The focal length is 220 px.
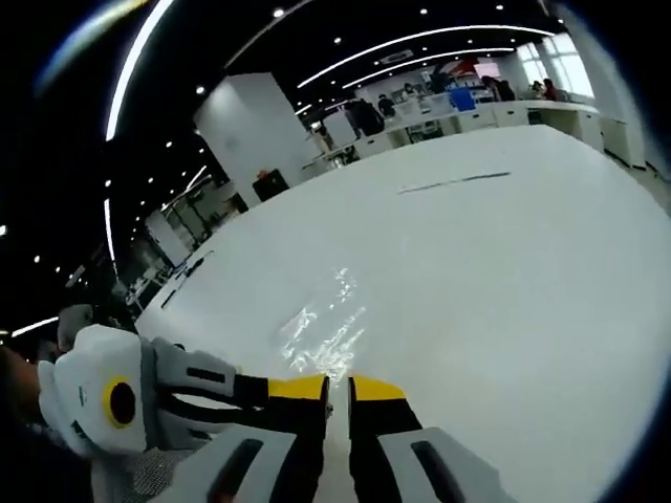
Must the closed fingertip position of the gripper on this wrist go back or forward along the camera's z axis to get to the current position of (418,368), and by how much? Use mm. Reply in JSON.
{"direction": "forward", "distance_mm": 54}

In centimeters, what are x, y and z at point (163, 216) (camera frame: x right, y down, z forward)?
(-444.5, -131.2, 430.0)

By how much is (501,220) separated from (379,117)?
2.523 metres

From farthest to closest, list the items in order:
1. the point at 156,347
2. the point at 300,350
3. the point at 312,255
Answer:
the point at 312,255 > the point at 300,350 > the point at 156,347

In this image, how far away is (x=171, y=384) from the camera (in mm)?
105

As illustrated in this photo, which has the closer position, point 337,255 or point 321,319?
point 321,319

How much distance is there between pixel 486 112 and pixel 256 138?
2.822 m

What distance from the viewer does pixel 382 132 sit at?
2.139 m

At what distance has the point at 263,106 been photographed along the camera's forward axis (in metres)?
2.412

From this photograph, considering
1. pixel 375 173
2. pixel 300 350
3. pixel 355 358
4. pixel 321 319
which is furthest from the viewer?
pixel 375 173

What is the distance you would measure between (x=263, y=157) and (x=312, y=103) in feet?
11.581

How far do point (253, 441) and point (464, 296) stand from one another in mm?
238

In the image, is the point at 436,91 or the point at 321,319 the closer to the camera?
the point at 321,319

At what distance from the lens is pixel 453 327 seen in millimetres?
196

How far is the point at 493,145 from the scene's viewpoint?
1.759ft

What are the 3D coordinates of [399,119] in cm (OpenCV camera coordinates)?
(71.7, -166.5, 202.3)

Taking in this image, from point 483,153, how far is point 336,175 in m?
0.737

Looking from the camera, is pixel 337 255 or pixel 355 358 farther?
pixel 337 255

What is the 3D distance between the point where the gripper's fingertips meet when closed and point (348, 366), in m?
0.104

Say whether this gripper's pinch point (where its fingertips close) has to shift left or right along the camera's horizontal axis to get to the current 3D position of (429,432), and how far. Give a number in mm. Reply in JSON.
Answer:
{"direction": "right", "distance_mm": 19}

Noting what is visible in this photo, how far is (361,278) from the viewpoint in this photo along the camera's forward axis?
1.072ft

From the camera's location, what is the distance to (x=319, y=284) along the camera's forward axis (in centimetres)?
36.4

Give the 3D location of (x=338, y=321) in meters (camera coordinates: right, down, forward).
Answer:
(0.002, 0.069, 0.280)

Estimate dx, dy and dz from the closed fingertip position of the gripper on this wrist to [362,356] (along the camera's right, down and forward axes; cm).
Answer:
(1.6, 4.0, 9.4)

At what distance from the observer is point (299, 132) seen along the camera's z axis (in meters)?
3.007

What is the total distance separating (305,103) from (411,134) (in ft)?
9.568

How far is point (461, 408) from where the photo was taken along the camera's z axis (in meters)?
0.132
